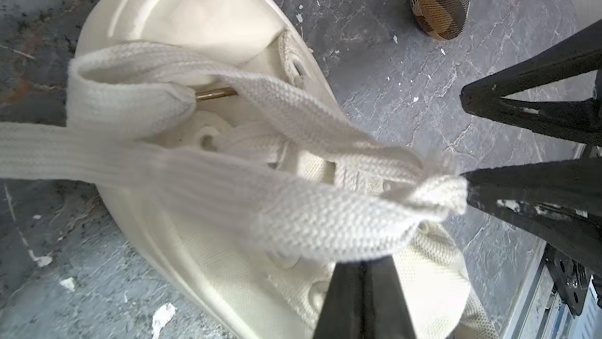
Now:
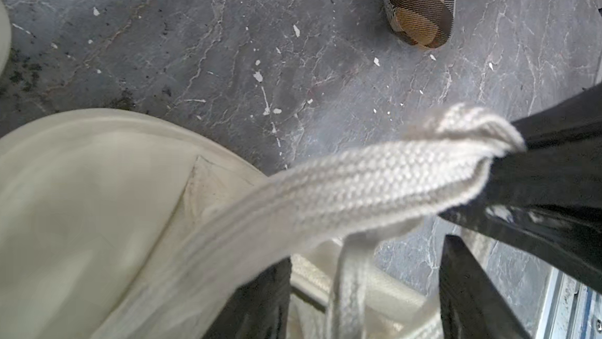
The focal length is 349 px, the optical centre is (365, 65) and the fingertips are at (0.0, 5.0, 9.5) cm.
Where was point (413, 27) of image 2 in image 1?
[431, 14]
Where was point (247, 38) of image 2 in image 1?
out of view
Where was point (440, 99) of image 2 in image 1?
[445, 88]
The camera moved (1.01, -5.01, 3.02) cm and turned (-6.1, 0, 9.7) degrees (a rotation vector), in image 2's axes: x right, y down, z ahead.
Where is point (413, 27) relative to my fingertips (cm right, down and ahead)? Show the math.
Same point in image 1: (431, 14)
Lens distortion: small
With the camera's turn undone = (431, 14) rotated by (6.1, 0, -9.7) degrees = (420, -35)
Parallax in y = -35 - 27 = -62 px
Pixels from centre = -35 - 65 = -100 px
Depth = (focal length * move down - pixels from centre * move ahead) / parallax = (349 * (-5.01) - (-100) * 3.02) / (-62) = (-1748.49 - (-302)) / (-62) = -1446.49 / (-62) = 23.3 cm
Right of the camera ~ 3.2 cm
Down from the camera ~ -2.3 cm
Offset = (right, down, depth) - fingertips = (3.2, -2.3, 23.3) - (0.0, 5.0, 9.5) = (3.2, -7.3, 13.8) cm
Between the fingers? no
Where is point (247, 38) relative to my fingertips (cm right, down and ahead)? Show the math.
Same point in image 1: out of view, so can't triangulate
Depth by eye ~ 19.1 cm
Right of the camera = (x - centre x) * depth / focal length = (247 - 365) * 19.1 / 349 = -6.5 cm
Down from the camera = (y - centre y) * depth / focal length = (38 - 65) * 19.1 / 349 = -1.5 cm
Offset = (right, down, depth) - fingertips = (-6.5, -1.5, 19.1) - (0.0, 5.0, 9.5) = (-6.5, -6.5, 9.6) cm
Between the fingers? no
